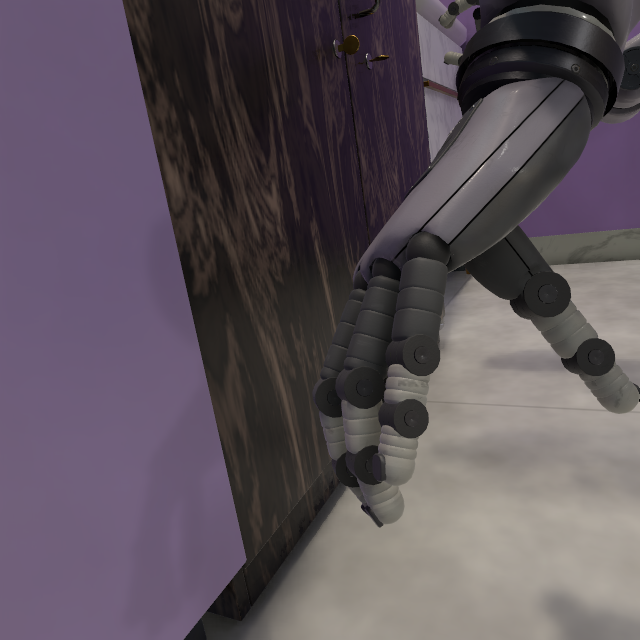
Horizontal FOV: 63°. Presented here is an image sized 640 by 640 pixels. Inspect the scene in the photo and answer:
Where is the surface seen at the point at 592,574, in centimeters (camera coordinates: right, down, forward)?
(25.0, 23.3, 47.4)

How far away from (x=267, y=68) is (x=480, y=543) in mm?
526

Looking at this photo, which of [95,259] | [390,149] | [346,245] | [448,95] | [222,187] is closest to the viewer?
[95,259]

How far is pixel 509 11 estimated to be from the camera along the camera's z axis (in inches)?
8.11

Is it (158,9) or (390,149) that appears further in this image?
(390,149)

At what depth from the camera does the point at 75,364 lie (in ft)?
0.907

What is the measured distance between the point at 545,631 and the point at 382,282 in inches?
15.53

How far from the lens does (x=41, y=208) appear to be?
261 millimetres

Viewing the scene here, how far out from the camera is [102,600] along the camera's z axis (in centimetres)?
28.9

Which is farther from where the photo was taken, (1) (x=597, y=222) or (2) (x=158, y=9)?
(1) (x=597, y=222)

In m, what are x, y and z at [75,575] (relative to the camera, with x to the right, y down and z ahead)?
(-0.129, 0.135, 0.274)

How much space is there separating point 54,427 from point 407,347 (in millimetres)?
197

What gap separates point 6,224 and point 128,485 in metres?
0.160

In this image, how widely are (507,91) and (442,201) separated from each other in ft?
0.178

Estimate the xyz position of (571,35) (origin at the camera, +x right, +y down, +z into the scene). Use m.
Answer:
(0.092, -0.105, 0.190)

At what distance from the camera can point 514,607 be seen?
453mm

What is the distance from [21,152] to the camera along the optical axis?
252mm

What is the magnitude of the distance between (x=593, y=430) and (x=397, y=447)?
660mm

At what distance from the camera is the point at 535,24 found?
0.194 m

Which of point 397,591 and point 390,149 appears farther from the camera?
point 390,149

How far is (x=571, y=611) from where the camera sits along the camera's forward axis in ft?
1.444

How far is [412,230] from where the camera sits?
17.7 cm

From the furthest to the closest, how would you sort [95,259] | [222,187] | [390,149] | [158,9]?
[390,149], [222,187], [158,9], [95,259]
